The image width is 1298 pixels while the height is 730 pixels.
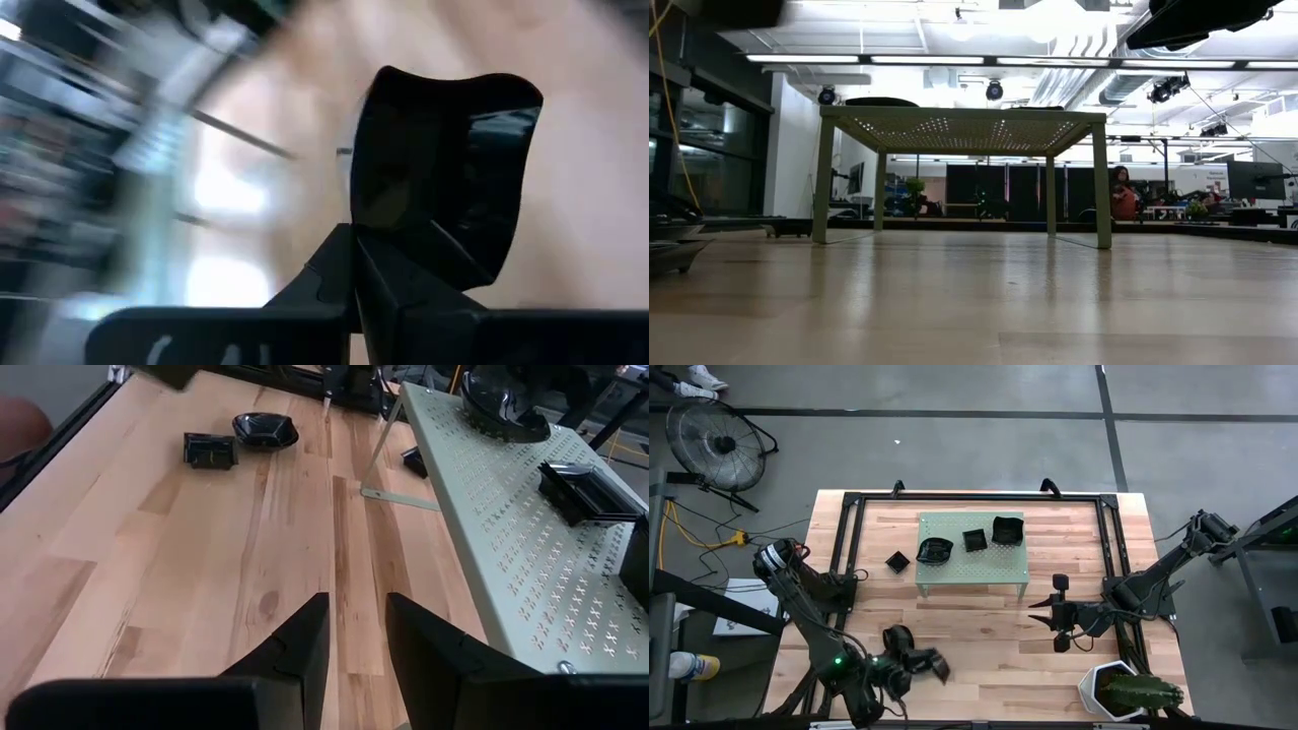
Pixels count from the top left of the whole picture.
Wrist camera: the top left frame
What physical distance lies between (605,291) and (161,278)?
2.138 feet

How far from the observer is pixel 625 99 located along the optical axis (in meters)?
0.233

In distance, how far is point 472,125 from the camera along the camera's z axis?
13.7 cm

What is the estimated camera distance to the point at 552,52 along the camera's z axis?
27.8 centimetres

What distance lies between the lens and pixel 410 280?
0.069 meters

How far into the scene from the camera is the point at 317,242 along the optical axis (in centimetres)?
38.7

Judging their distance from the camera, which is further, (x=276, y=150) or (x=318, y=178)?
(x=276, y=150)

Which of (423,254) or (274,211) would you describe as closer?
(423,254)

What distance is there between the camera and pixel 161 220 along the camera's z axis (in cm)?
70.7

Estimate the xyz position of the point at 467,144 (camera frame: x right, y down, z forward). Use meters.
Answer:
(0.059, -0.017, 0.138)

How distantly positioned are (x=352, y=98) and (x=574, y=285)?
309 mm

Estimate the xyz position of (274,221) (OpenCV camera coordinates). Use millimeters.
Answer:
(-71, 50, 451)

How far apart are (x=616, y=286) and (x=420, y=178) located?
0.569 ft

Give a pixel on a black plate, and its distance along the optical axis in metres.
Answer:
(446, 168), 0.139 metres

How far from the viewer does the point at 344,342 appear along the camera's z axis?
36 millimetres

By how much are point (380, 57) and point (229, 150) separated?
325 millimetres

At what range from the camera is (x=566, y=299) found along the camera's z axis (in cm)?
21.9

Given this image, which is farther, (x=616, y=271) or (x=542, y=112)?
(x=542, y=112)
